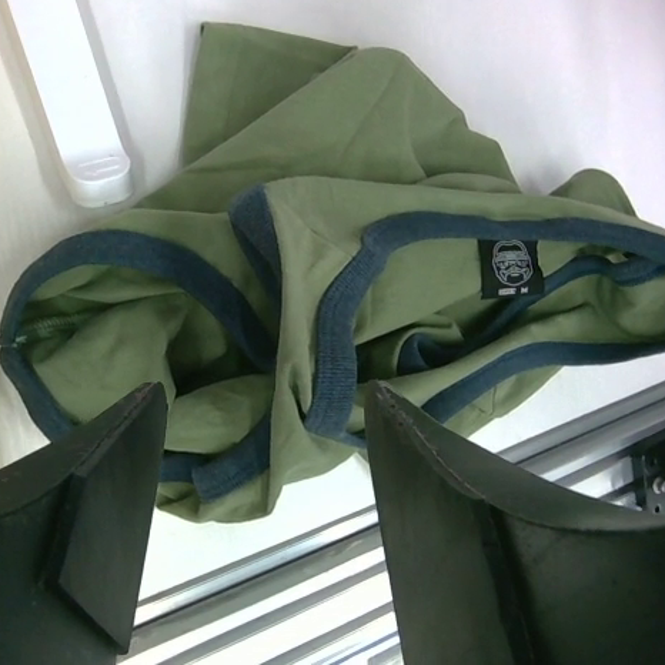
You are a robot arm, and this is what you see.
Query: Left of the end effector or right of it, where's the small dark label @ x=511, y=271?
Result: For the small dark label @ x=511, y=271, it's right.
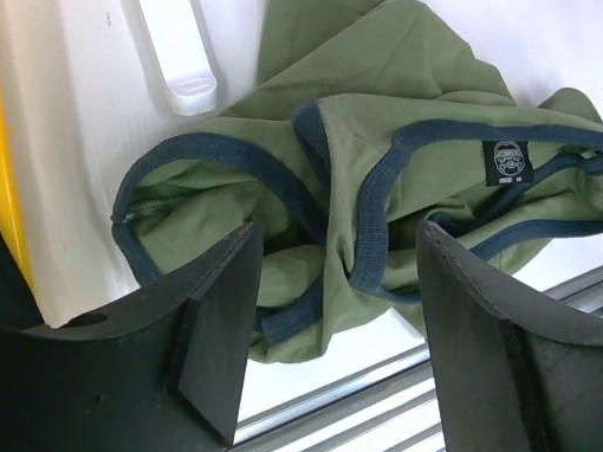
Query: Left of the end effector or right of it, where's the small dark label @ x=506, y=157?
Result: For the small dark label @ x=506, y=157, it's right.
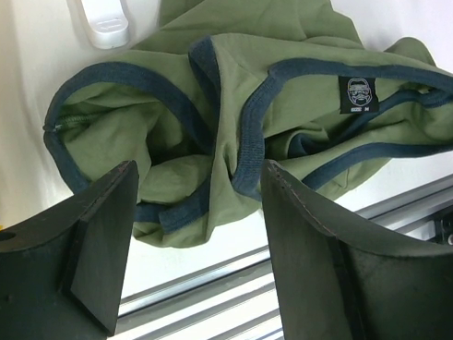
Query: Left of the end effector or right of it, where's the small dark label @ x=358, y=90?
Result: For the small dark label @ x=358, y=90, it's right.
